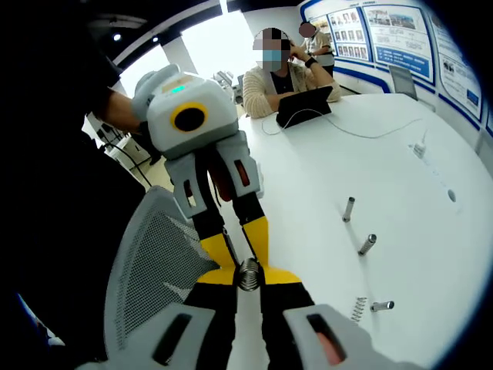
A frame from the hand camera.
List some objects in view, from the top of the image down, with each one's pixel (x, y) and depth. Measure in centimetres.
black tablet: [296, 109]; 49.5 cm
metal pin: [346, 217]; 24.9 cm
metal pin: [371, 239]; 16.8 cm
gray mesh chair: [160, 257]; 23.6 cm

